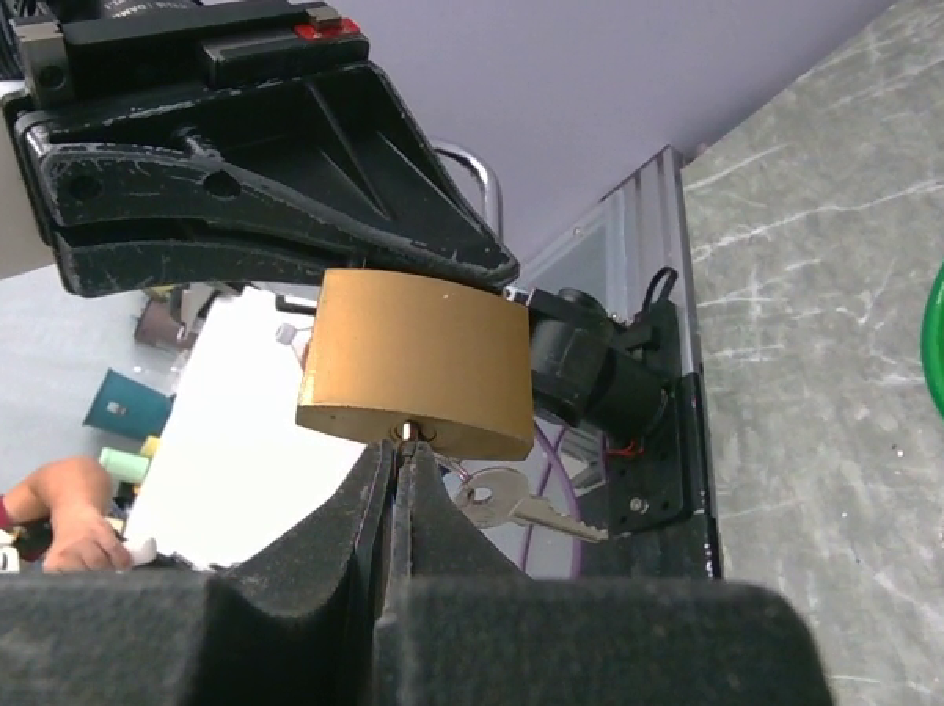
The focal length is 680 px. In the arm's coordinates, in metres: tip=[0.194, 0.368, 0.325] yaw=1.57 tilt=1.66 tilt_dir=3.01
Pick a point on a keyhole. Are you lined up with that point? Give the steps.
Keyhole: pixel (406, 433)
Going straight down, the gripper lands at: (400, 452)
Error right in the picture ≈ 0.006 m
Error up in the picture ≈ -0.001 m
Picture right, in the arm's axes = (cos(yaw), sin(yaw)) = (cos(1.57), sin(1.57)) = (0.001, 1.000)
Picture up, in the arm's axes = (-sin(yaw), cos(yaw)) = (-1.000, 0.001)
Move = error right × picture right + error up × picture up = 0.006 × (0.001, 1.000) + (-0.001) × (-1.000, 0.001) = (0.001, 0.006) m
Goal = tip + move = (0.194, 0.368) + (0.001, 0.006) = (0.195, 0.374) m
Length of the move = √(0.001² + 0.006²) = 0.006 m
Lined up (within 0.02 m)? 0.006 < 0.02, so yes
